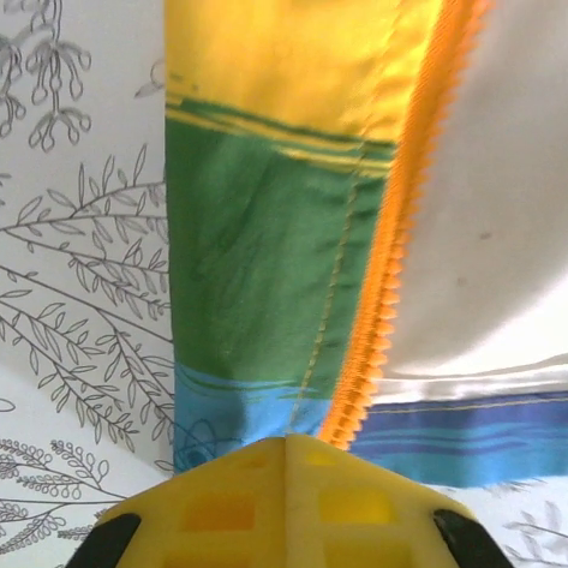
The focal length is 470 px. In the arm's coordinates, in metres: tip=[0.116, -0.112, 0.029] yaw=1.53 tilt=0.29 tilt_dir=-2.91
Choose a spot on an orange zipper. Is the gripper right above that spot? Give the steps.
Orange zipper: at (395, 240)
Where the gripper would land: (291, 435)
Offset right in the picture ~ 0.023 m
Offset up in the picture ~ 0.042 m
Picture right, in the arm's axes = (cos(yaw), sin(yaw)) = (cos(1.53), sin(1.53)) = (0.041, 0.999)
Picture up, in the arm's axes = (-sin(yaw), cos(yaw)) = (-0.999, 0.041)
Move = offset right * picture right + offset up * picture up = 0.023 * (0.041, 0.999) + 0.042 * (-0.999, 0.041) = (-0.041, 0.025) m
Target = tip + move = (0.116, -0.112) + (-0.041, 0.025) = (0.075, -0.087) m
Length of the move = sqrt((-0.041)**2 + 0.025**2) = 0.048 m
Lined up (within 0.02 m)? 0.048 >= 0.02, so no
